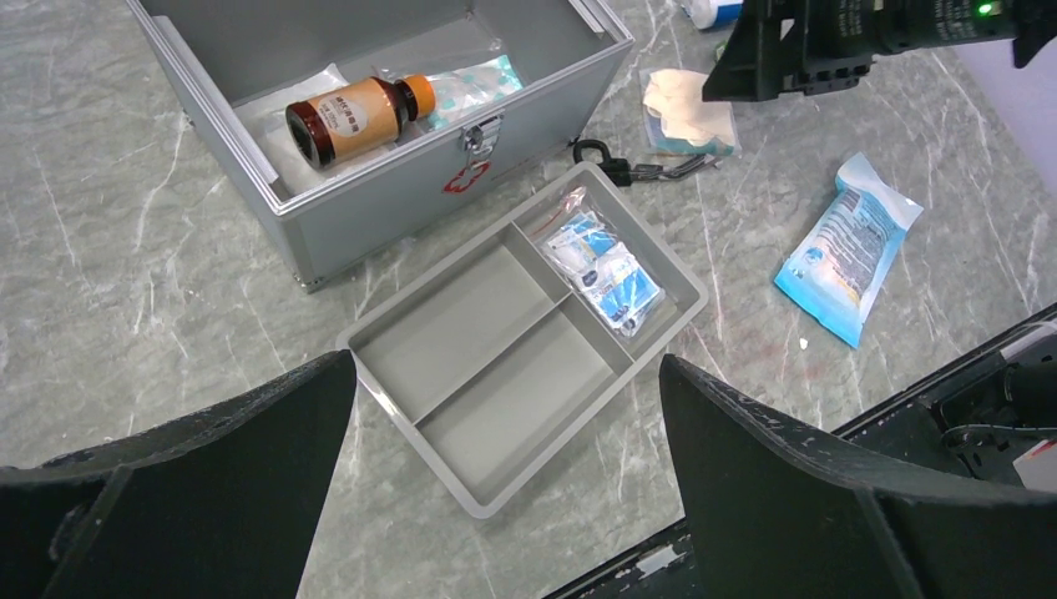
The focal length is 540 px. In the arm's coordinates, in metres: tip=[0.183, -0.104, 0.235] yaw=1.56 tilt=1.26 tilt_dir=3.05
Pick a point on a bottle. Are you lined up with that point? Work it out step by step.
Bottle: pixel (350, 119)
Going straight down, the gripper lands at: (433, 441)
Offset right in the image ≈ -0.072 m
Offset up in the image ≈ 0.199 m
Image right, in the arm's axes = (cos(yaw), sin(yaw)) = (cos(1.56), sin(1.56)) = (0.011, 1.000)
Image up, in the arm's axes = (-sin(yaw), cos(yaw)) = (-1.000, 0.011)
Move = offset right · image right + offset up · image up = -0.072 · (0.011, 1.000) + 0.199 · (-1.000, 0.011) = (-0.200, -0.070) m
Goal = tip + move = (0.183, -0.104) + (-0.200, -0.070) = (-0.017, -0.174) m
Distance to move = √((-0.200)² + (-0.070)²) = 0.212 m
Lined up (within 0.02 m)? 0.212 ≥ 0.02, so no
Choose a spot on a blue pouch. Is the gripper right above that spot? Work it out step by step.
Blue pouch: pixel (834, 271)
Going straight down, the gripper lands at: (433, 441)
Offset right in the image ≈ 0.343 m
Offset up in the image ≈ 0.164 m
Image right, in the arm's axes = (cos(yaw), sin(yaw)) = (cos(1.56), sin(1.56)) = (0.011, 1.000)
Image up, in the arm's axes = (-sin(yaw), cos(yaw)) = (-1.000, 0.011)
Move = offset right · image right + offset up · image up = 0.343 · (0.011, 1.000) + 0.164 · (-1.000, 0.011) = (-0.160, 0.345) m
Goal = tip + move = (0.183, -0.104) + (-0.160, 0.345) = (0.023, 0.241) m
Distance to move = √((-0.160)² + 0.345²) = 0.380 m
Lined up (within 0.02 m)? 0.380 ≥ 0.02, so no
